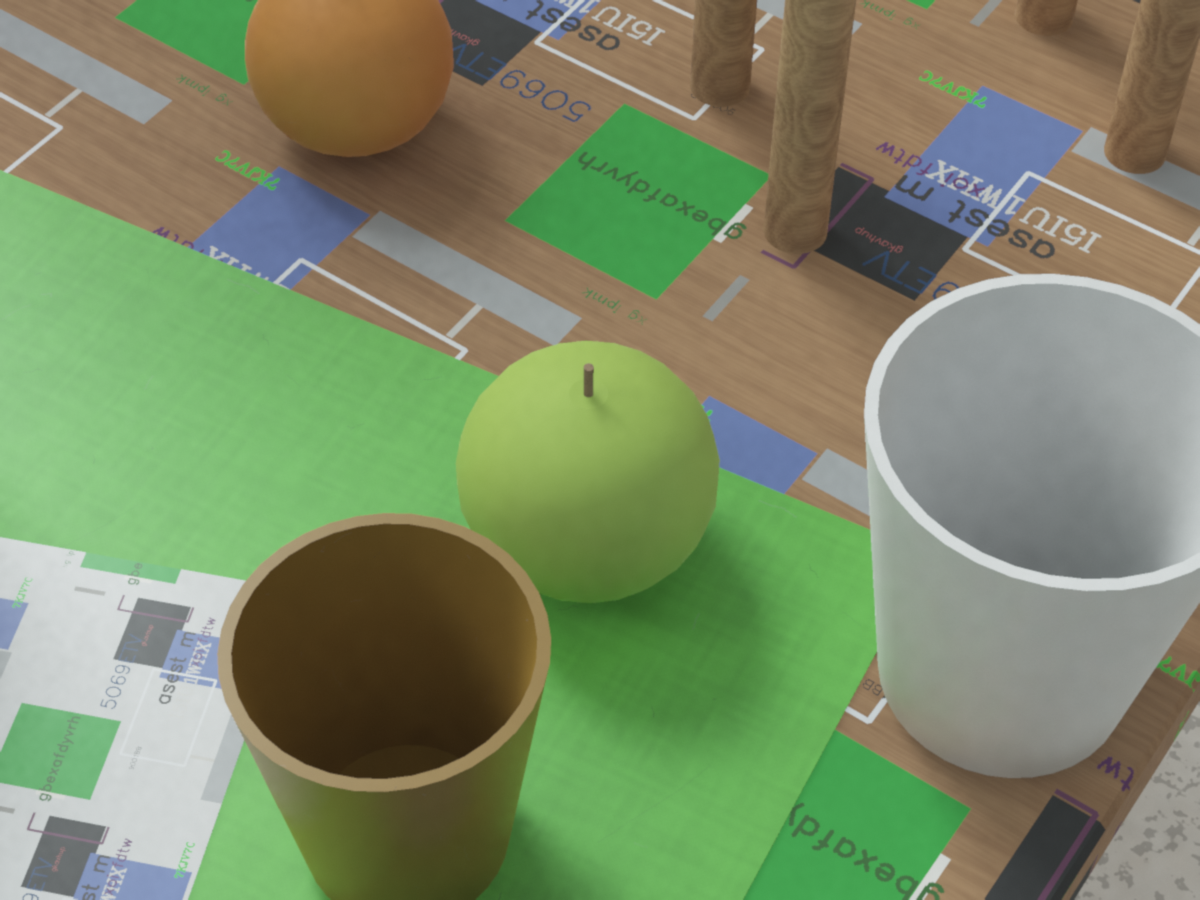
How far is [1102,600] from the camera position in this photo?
0.481 metres

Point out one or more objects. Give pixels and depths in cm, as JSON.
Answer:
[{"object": "cup", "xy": [1041, 482], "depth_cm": 57.6}]

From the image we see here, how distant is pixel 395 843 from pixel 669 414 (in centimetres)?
13.3

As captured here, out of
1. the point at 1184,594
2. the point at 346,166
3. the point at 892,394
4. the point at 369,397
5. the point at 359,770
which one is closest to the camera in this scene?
the point at 1184,594

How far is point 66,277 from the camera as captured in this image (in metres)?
0.668

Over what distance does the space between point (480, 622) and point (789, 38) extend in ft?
0.643

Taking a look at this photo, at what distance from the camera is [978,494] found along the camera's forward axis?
0.579 metres

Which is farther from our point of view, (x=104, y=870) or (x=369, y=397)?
(x=369, y=397)

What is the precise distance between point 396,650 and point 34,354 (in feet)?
0.574

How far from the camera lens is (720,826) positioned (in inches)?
21.87

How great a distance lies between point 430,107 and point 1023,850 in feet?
0.932

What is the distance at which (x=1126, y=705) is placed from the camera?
1.805 ft

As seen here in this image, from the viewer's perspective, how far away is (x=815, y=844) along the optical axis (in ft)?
1.815

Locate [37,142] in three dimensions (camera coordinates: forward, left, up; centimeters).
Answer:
(70.4, 17.5, 9.6)

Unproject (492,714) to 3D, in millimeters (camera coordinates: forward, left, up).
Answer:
(539, 26, -63)

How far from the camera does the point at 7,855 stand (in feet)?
1.800

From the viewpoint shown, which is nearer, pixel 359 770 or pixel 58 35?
pixel 359 770

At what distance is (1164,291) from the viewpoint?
669 millimetres
